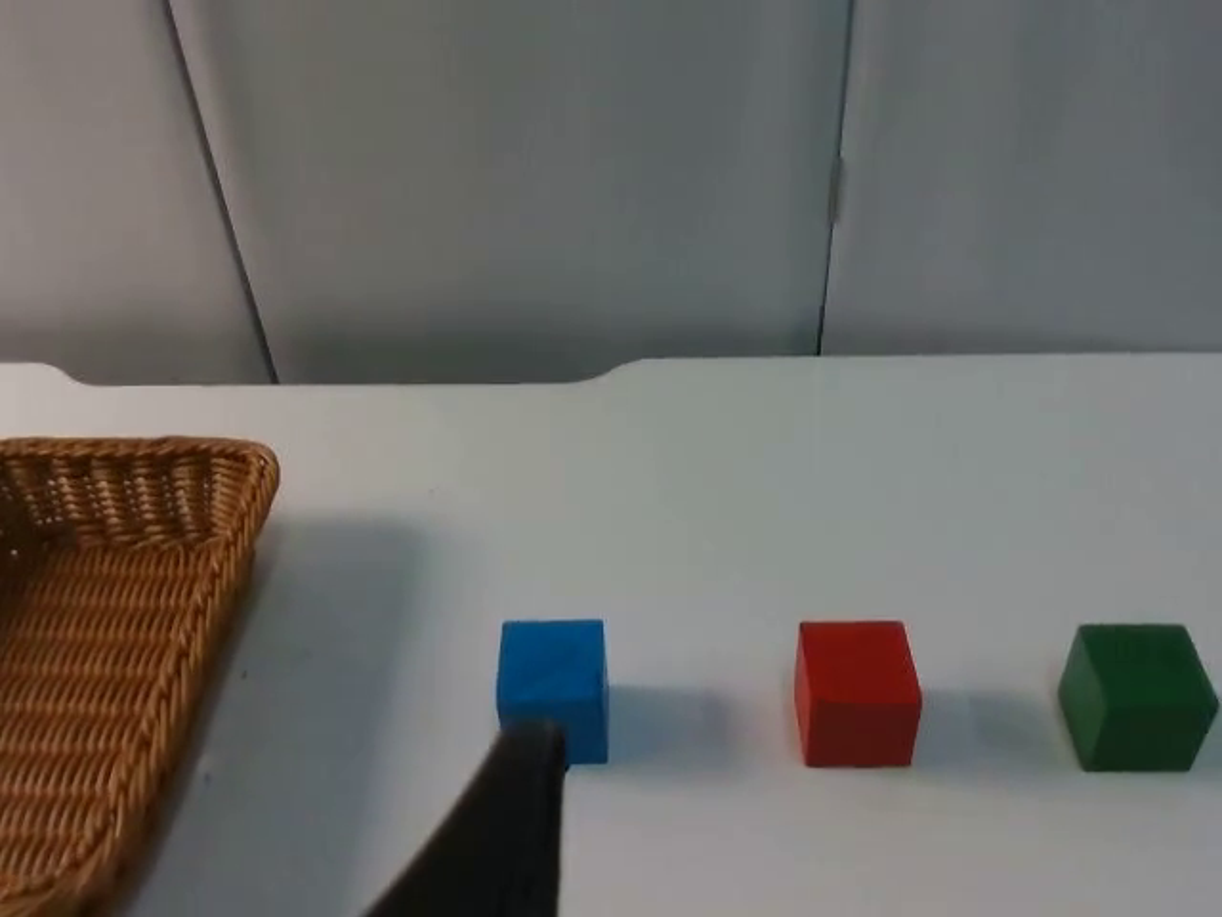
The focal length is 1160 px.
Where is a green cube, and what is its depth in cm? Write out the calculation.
Pixel: (1138, 694)
Edges: (1137, 625), (1137, 770)
Size in the image = 770 − 625 = 145 px
True size ≈ 6.3 cm
Distance = focal length × true size / size in the image = 1160 × 6.3 / 145 = 50.4 cm
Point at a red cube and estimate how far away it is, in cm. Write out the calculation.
Pixel: (856, 690)
Edges: (858, 621), (858, 767)
Size in the image = 767 − 621 = 146 px
True size ≈ 6.4 cm
Distance = focal length × true size / size in the image = 1160 × 6.4 / 146 = 50.8 cm
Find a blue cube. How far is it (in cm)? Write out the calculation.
Pixel: (550, 686)
Edges: (497, 693), (608, 693)
Size in the image = 608 − 497 = 111 px
True size ≈ 4.8 cm
Distance = focal length × true size / size in the image = 1160 × 4.8 / 111 = 50.2 cm
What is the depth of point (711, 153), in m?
0.71
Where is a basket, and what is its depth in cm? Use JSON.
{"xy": [132, 453], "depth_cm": 61.3}
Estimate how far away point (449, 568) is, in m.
0.63
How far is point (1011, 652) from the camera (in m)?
0.58
